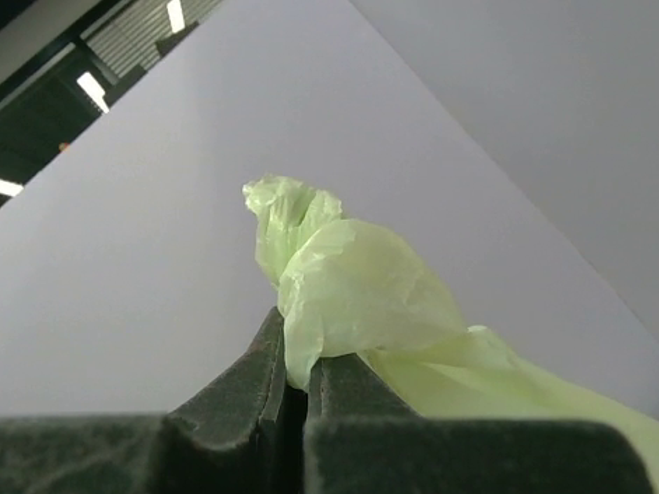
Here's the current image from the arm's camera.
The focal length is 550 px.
<question>Report the depth value at the surface at (0, 14).
[A] 380 cm
[B] 186 cm
[C] 266 cm</question>
<answer>C</answer>
<question>Report the depth value at the surface at (17, 0).
[A] 166 cm
[B] 265 cm</question>
<answer>B</answer>
<question>Report the depth value at the surface at (340, 219).
[A] 4 cm
[B] 13 cm
[C] 7 cm</question>
<answer>B</answer>
<question>Report the depth value at the surface at (540, 73).
[A] 38 cm
[B] 61 cm
[C] 97 cm</question>
<answer>B</answer>
<question>Report the depth value at the surface at (598, 121).
[A] 60 cm
[B] 89 cm</question>
<answer>A</answer>
